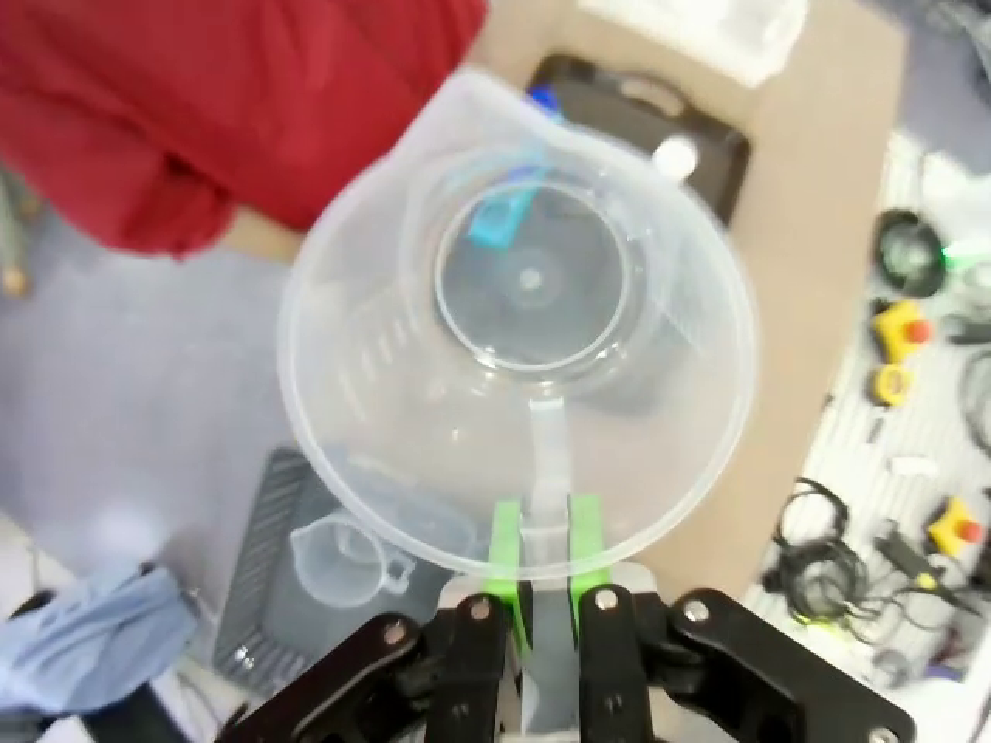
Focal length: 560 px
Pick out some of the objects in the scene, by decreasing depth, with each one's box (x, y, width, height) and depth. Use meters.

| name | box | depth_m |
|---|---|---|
| blue cloth | [0, 567, 197, 150] | 1.158 |
| black cable | [960, 351, 31, 106] | 0.761 |
| black cable | [762, 478, 105, 144] | 0.753 |
| black cable | [875, 209, 73, 90] | 0.744 |
| yellow tape measure | [870, 364, 42, 43] | 0.728 |
| gray plastic tray | [212, 449, 239, 248] | 0.650 |
| clear plastic container | [290, 509, 125, 99] | 0.574 |

